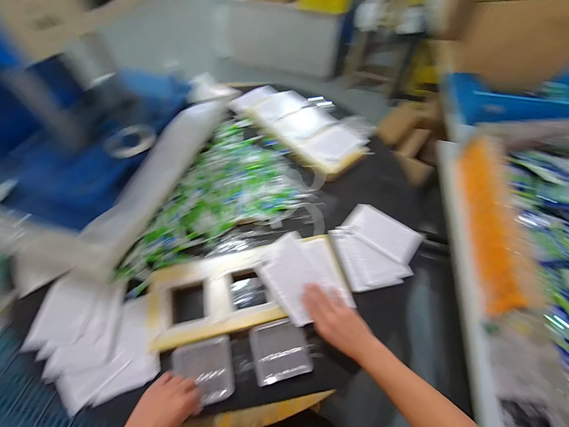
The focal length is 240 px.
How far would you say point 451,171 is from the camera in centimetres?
81.2

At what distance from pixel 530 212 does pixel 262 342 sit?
2.667 ft

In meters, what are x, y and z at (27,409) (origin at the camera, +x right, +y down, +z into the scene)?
(-0.746, 0.569, 0.706)

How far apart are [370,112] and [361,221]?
202.1cm

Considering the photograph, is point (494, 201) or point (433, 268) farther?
point (433, 268)

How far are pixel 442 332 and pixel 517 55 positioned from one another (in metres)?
1.176

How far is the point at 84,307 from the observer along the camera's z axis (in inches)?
21.12

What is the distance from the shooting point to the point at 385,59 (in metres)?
2.148

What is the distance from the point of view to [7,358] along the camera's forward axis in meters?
0.773

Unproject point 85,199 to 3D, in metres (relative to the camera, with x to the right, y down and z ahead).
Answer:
(-0.500, -0.034, 0.612)

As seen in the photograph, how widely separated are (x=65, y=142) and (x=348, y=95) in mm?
2418

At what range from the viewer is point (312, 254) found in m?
0.558

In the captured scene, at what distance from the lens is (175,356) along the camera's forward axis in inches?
18.83

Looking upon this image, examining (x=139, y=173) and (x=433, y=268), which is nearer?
(x=139, y=173)

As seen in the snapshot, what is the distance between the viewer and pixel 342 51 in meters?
2.264

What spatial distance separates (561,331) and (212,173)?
37.03 inches

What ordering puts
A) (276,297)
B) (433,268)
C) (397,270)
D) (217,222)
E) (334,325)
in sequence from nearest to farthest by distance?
(334,325), (276,297), (397,270), (217,222), (433,268)

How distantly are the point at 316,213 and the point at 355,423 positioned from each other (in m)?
1.017

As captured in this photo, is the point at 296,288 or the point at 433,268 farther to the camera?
the point at 433,268

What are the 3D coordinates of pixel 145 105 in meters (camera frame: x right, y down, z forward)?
(-0.379, -0.294, 0.664)

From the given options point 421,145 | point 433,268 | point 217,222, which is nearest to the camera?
point 217,222

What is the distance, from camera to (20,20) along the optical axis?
1.075 ft

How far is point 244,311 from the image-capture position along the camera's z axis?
0.519 meters
